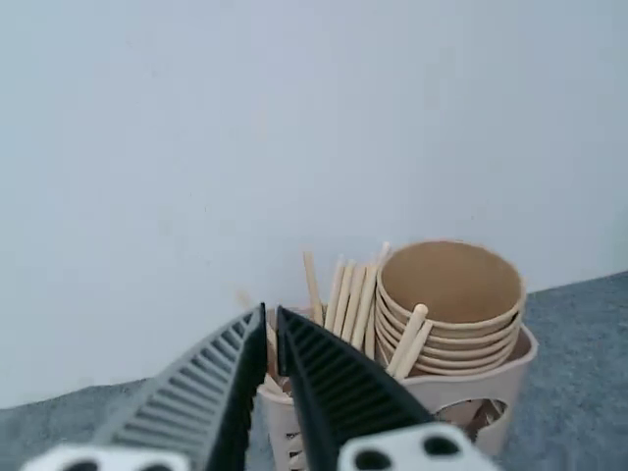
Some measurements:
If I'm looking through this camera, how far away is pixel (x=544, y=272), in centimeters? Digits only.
53.1
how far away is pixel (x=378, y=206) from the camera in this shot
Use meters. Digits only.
0.445
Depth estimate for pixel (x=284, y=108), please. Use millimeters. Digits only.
370
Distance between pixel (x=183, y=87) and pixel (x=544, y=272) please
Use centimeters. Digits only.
44.8
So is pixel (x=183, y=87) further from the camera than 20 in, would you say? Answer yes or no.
No
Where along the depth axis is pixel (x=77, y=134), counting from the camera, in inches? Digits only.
13.8
